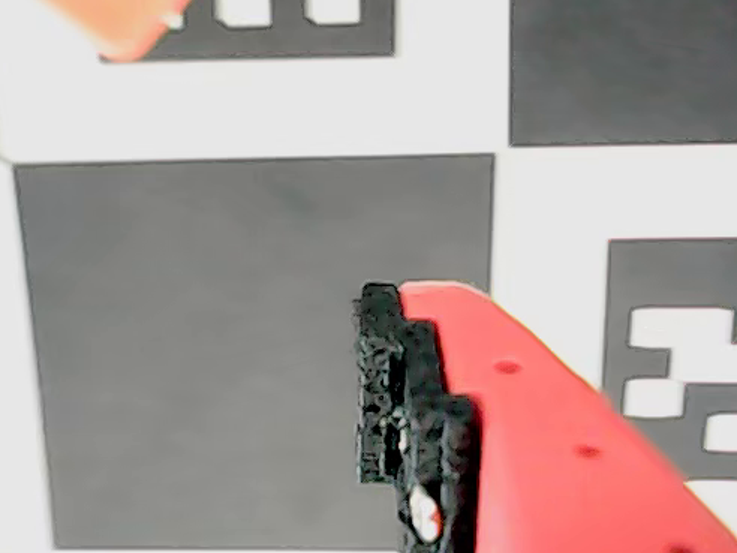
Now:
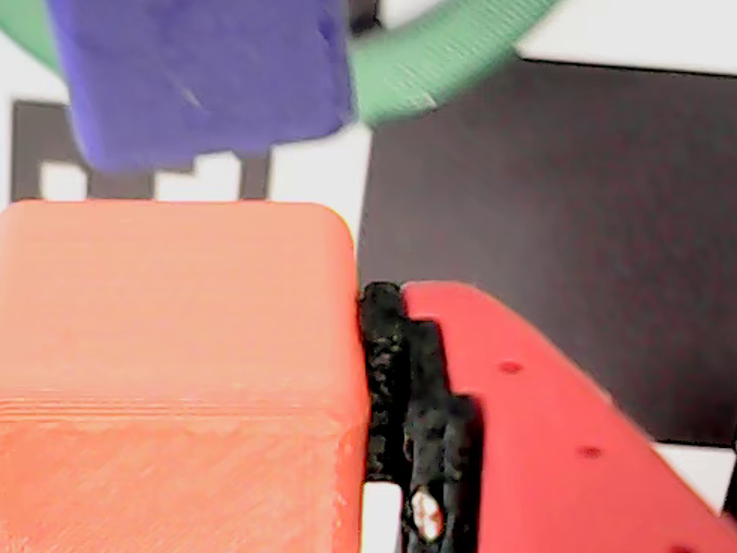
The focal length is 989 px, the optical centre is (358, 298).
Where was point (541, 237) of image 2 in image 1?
out of view
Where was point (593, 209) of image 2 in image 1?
out of view
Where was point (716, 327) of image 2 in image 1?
out of view
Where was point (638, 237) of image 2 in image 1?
out of view
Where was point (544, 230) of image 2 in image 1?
out of view
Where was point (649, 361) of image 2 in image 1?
out of view
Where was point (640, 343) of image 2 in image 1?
out of view
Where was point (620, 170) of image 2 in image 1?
out of view
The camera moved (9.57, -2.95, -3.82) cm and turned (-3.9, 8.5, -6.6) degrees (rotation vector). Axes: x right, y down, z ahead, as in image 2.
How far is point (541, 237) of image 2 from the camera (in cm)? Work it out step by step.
Same point in image 1: out of view, so can't triangulate
Depth by eye ≈ 14.8 cm
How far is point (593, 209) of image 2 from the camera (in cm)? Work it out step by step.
Same point in image 1: out of view, so can't triangulate
Depth by eye ≈ 14.5 cm
